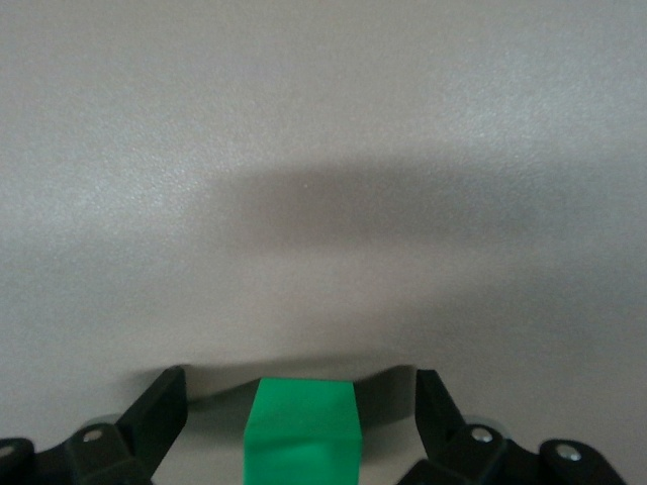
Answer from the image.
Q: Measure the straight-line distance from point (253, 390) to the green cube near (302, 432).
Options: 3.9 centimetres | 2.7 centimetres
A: 3.9 centimetres
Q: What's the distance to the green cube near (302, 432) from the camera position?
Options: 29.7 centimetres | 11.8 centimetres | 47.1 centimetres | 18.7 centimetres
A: 11.8 centimetres
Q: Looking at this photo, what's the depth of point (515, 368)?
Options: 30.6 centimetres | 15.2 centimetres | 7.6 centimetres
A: 15.2 centimetres
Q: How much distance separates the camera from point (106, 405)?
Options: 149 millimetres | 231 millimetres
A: 149 millimetres
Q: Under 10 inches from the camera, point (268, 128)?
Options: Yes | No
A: Yes
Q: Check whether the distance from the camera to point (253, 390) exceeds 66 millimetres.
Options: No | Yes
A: Yes
